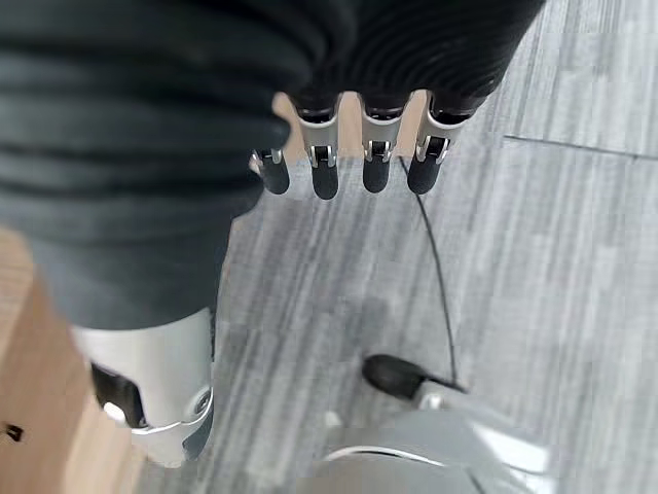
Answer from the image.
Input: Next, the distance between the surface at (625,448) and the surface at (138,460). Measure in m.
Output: ~0.792 metres
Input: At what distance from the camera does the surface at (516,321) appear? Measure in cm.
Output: ~54.1 centimetres
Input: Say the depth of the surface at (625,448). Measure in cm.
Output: ~48.2 centimetres
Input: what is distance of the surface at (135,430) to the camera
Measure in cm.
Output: ~7.3 centimetres
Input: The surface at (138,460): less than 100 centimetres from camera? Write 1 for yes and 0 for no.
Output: 1
